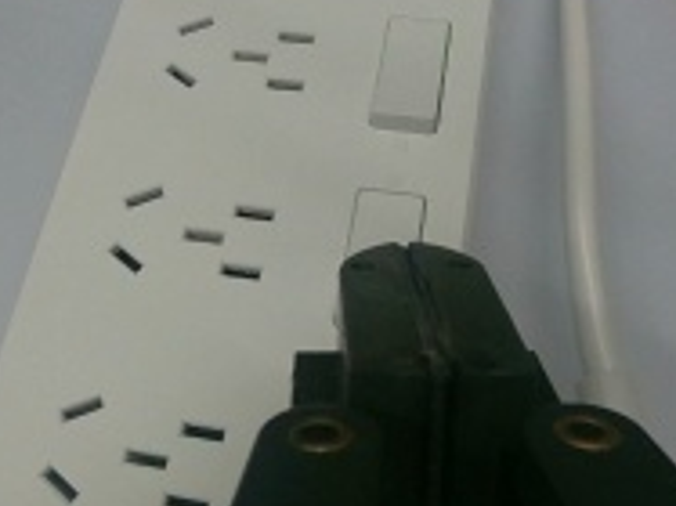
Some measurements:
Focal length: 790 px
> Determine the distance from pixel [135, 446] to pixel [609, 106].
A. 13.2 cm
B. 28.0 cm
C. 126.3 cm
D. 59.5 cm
A. 13.2 cm
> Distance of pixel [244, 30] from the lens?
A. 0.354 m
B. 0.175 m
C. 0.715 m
B. 0.175 m
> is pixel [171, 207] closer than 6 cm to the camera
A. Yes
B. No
B. No
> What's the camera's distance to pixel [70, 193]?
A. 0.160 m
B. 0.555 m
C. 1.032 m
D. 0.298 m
A. 0.160 m
